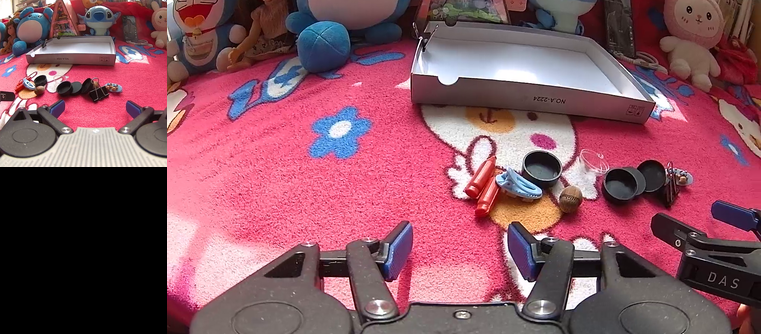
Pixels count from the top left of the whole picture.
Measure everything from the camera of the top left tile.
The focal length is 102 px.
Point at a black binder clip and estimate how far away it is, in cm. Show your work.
Location: (99, 93)
Edge pixels: (91, 79), (101, 98)
Size in the image = √((101 - 91)² + (98 - 79)²) = 21 px
Actual size ≈ 4.2 cm
Depth = focal length × actual size / size in the image = 102 × 4.2 / 21 = 20.4 cm
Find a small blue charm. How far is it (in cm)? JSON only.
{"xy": [113, 87], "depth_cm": 19.6}
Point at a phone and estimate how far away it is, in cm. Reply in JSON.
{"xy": [129, 28], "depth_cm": 49.1}
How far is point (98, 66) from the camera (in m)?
0.287
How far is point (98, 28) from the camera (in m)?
0.448
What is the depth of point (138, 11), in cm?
45.6
